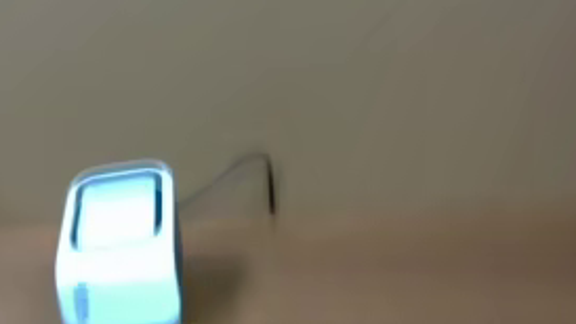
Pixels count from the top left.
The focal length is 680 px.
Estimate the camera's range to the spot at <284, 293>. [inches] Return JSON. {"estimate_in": 20.8}
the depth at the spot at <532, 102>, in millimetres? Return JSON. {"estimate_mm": 597}
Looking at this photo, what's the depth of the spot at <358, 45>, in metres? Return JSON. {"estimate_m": 0.595}
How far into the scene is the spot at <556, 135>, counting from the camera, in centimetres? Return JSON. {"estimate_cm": 60.5}
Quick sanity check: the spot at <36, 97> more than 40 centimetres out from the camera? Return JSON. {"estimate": true}
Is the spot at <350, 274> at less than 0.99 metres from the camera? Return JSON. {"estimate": true}
